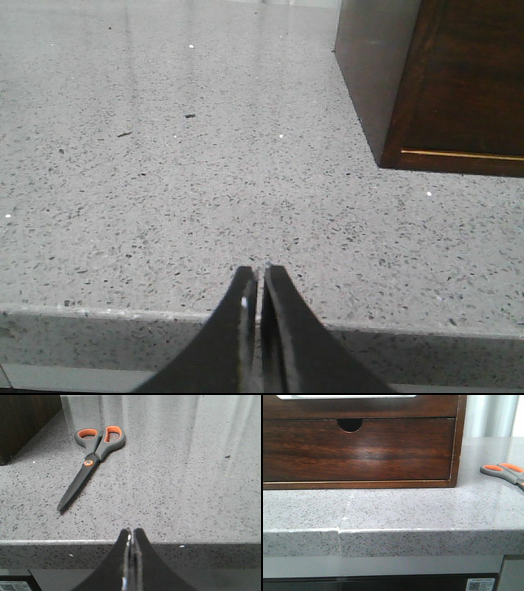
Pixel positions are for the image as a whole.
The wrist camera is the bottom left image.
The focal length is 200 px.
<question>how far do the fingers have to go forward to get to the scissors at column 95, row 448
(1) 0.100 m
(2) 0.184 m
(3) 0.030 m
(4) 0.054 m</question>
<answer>2</answer>
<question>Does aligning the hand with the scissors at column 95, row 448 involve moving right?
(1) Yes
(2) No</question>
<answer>2</answer>
